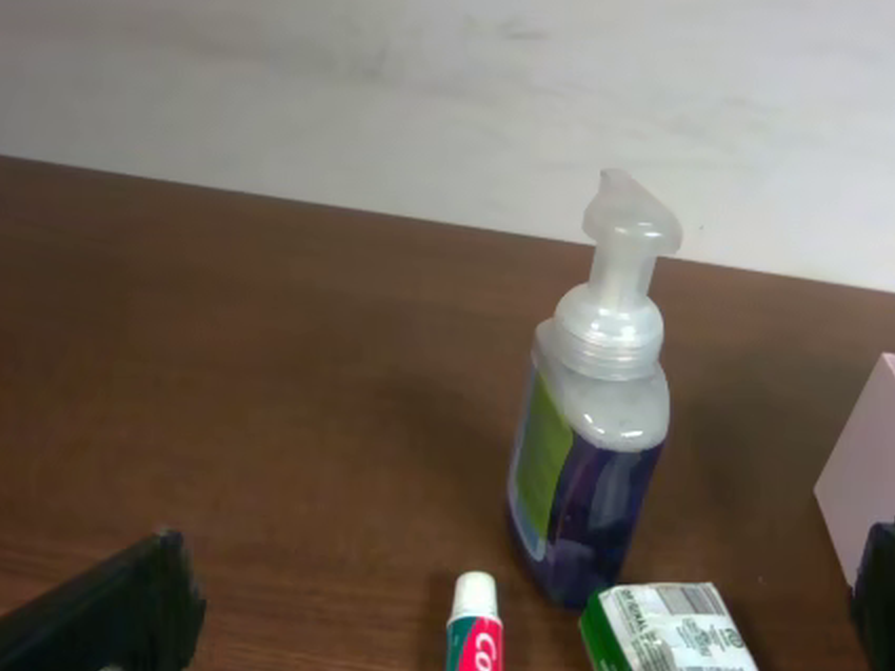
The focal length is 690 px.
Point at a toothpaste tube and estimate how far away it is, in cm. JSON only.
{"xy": [472, 625], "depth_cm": 25.0}
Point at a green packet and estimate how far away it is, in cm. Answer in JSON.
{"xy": [668, 651], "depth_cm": 23.8}
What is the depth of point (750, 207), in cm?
60.6
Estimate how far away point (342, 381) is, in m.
0.404
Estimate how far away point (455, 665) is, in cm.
23.9
